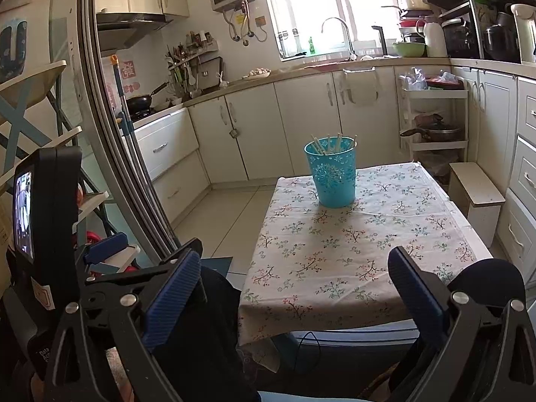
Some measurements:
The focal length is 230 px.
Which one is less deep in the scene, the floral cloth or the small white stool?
floral cloth

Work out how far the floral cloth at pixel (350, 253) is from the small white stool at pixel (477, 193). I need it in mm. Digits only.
725

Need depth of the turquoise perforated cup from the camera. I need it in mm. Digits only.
552

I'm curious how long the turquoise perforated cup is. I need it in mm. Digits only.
200

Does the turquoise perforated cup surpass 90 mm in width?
yes

